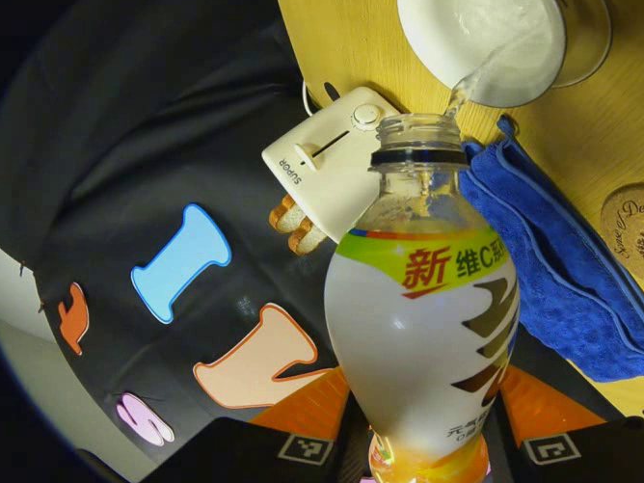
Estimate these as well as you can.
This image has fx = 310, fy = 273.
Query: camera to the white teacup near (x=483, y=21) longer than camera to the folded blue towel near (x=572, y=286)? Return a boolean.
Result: False
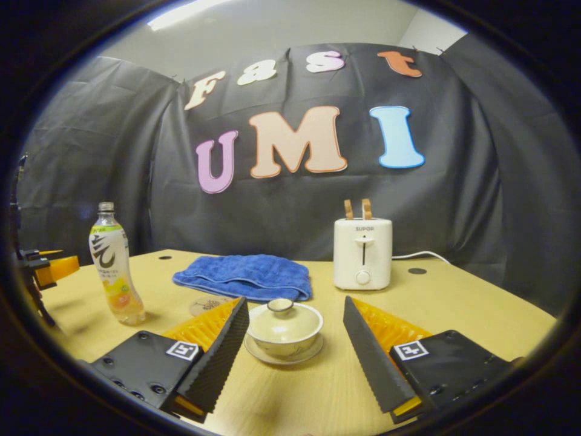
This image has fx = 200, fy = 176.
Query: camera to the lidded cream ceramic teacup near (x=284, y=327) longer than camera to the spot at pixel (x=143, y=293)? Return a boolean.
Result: False
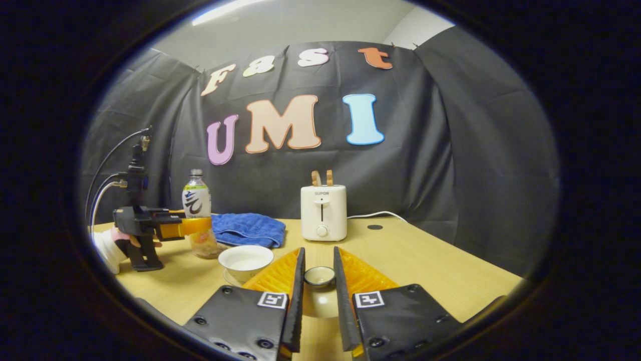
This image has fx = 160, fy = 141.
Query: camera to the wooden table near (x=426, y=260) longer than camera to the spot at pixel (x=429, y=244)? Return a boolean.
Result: False
